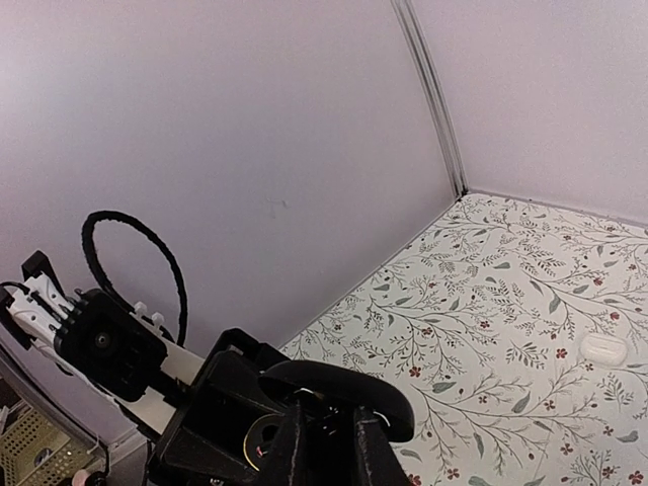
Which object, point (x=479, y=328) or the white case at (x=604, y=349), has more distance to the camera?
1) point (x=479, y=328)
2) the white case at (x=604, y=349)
1
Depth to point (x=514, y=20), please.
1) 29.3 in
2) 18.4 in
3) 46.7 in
2
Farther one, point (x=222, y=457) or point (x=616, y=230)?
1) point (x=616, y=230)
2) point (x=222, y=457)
1
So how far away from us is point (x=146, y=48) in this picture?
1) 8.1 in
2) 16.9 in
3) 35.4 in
2
